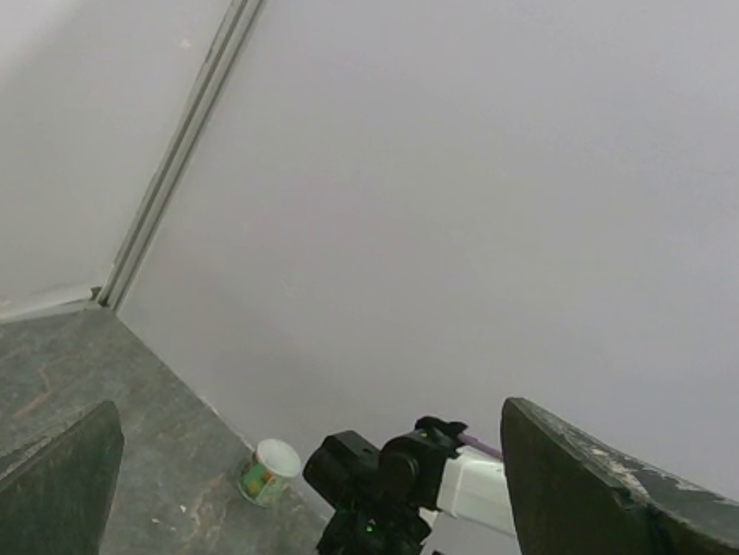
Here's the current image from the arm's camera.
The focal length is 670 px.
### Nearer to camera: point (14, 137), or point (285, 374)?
Point (14, 137)

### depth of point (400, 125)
Approximately 894 mm

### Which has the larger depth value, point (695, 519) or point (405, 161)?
Point (405, 161)

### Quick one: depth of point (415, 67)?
Approximately 879 mm

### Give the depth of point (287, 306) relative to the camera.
Approximately 994 mm

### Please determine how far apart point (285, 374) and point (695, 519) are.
Approximately 950 mm

